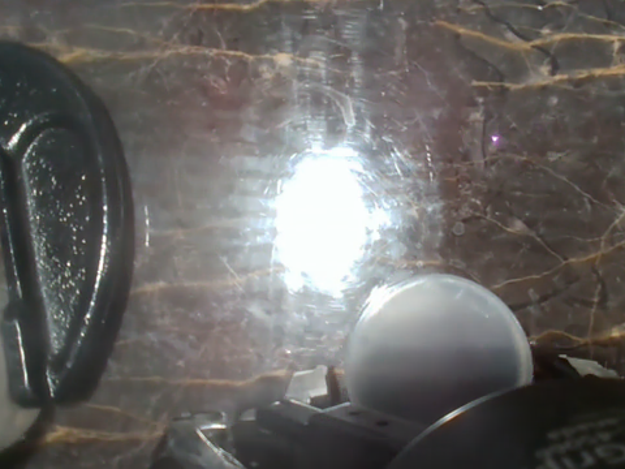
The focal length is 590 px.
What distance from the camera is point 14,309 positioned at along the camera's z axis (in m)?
0.207

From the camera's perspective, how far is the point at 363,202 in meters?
0.227

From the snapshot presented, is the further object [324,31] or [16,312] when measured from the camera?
[324,31]

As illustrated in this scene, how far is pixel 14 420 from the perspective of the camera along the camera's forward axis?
206mm

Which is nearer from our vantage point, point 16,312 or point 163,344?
point 16,312

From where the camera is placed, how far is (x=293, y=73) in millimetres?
234

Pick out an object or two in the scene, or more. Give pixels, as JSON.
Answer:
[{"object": "lid", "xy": [439, 347]}]

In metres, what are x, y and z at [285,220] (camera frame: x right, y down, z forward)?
(-0.010, -0.005, 0.229)

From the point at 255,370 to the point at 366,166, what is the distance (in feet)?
0.292

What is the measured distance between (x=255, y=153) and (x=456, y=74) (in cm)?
8.4

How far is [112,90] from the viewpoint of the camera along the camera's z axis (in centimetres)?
23.7

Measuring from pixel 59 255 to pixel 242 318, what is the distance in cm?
6.9

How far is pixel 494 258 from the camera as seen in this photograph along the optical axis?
22.3 cm

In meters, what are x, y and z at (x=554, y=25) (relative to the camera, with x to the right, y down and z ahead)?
(0.095, -0.082, 0.230)

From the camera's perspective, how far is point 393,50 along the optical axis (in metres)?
0.232

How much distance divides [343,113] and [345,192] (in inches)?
1.22

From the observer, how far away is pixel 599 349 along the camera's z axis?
0.713ft
